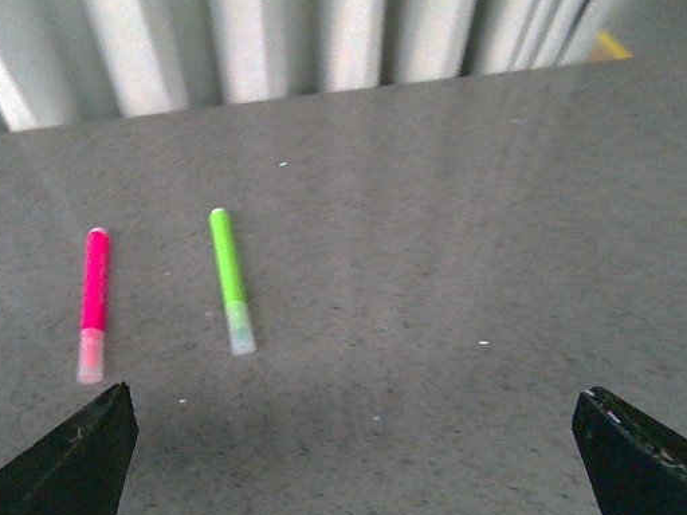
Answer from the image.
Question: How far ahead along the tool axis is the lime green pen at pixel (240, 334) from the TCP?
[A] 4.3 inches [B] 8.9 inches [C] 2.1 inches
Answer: B

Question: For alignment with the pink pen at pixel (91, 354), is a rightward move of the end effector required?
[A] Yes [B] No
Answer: B

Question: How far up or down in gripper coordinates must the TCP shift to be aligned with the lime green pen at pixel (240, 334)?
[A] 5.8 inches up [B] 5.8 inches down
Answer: B

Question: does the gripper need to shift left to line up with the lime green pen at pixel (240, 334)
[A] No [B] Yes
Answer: B

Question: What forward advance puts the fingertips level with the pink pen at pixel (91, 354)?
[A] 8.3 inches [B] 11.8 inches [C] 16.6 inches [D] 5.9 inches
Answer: A

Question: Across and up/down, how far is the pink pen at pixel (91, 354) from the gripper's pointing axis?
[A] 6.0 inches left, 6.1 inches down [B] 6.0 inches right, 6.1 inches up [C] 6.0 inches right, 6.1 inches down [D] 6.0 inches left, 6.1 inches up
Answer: A

